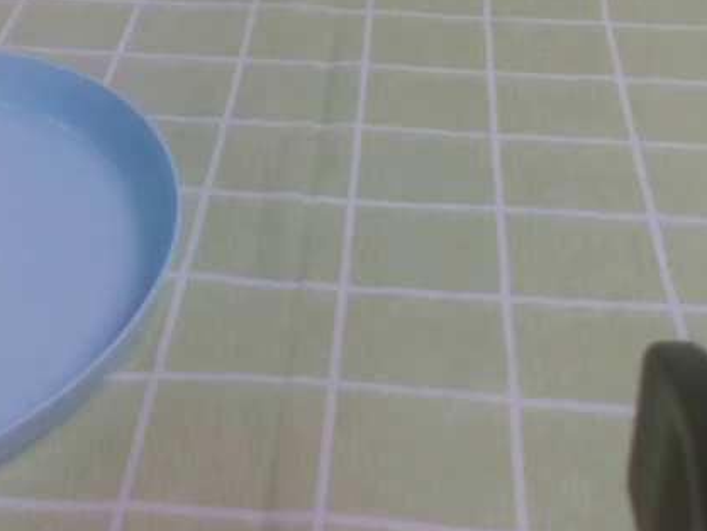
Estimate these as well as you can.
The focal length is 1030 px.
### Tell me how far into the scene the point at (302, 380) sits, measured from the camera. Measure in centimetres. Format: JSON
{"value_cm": 29.3}

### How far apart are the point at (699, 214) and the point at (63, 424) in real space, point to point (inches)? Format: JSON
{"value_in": 8.5}

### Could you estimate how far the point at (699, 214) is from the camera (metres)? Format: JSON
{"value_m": 0.349}

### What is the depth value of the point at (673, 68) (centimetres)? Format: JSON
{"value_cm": 41.1}

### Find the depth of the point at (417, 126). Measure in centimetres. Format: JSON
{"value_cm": 38.1}

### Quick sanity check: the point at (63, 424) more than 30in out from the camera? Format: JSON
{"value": false}

